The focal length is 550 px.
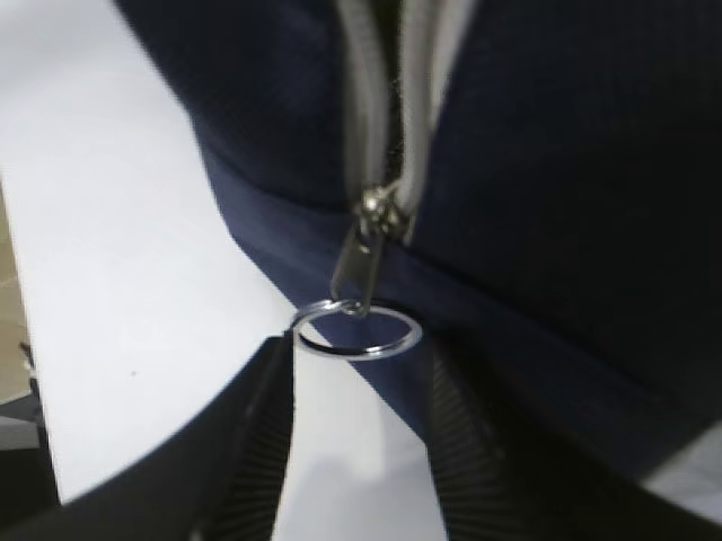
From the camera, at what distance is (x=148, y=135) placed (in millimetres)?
231

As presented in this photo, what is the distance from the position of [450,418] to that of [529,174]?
51 mm

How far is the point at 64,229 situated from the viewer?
0.683 ft

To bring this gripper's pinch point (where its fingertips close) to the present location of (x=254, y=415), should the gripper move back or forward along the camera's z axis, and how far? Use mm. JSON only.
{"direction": "back", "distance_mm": 37}

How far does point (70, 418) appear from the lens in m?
0.17

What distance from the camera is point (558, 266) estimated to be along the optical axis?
0.07 m

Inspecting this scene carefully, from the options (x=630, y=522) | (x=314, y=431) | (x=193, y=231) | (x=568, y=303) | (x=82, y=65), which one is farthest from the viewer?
(x=82, y=65)

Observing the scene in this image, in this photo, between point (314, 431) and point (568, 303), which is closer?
point (568, 303)

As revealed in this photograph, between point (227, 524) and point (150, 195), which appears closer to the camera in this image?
point (227, 524)

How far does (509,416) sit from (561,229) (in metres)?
0.03

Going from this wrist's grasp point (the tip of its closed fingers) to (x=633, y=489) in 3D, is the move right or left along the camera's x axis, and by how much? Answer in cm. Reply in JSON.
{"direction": "right", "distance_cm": 3.3}

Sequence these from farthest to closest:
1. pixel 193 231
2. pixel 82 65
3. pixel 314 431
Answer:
pixel 82 65 > pixel 193 231 > pixel 314 431

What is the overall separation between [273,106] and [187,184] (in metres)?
0.15

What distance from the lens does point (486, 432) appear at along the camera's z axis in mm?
79

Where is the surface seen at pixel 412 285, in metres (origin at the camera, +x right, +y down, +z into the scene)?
(0.009, 0.007, 0.101)

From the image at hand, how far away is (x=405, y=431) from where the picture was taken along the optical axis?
0.574ft

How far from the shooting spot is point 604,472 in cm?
6.9

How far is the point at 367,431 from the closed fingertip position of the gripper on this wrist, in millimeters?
62

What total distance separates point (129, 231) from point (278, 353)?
5.11 inches

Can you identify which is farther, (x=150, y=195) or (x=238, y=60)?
(x=150, y=195)

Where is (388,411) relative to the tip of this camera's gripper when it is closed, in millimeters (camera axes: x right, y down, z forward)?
(9, 27, 56)

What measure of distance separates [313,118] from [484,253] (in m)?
0.03

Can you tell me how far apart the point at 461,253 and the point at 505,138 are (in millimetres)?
26

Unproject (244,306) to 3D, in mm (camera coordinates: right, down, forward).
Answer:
(-42, 20, 195)

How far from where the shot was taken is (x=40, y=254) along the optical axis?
203mm

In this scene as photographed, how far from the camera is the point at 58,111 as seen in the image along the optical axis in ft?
0.78

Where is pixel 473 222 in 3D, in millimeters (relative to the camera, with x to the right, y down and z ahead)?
(15, -4, 78)
